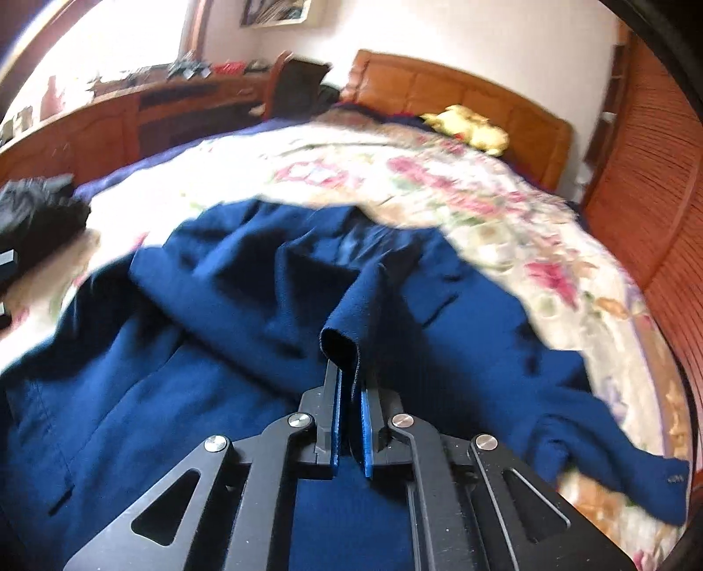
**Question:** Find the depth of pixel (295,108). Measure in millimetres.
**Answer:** It's 1116mm away.

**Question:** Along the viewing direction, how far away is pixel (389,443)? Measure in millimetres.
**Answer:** Pixel (389,443) sits about 75mm away.

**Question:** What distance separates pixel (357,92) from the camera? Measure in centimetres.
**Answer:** It's roughly 135cm from the lens.

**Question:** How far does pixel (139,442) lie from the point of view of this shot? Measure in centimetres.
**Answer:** Estimated at 14cm.

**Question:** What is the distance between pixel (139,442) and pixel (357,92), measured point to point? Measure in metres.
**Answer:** About 1.85m.

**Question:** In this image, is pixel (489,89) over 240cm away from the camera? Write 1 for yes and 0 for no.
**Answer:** 0

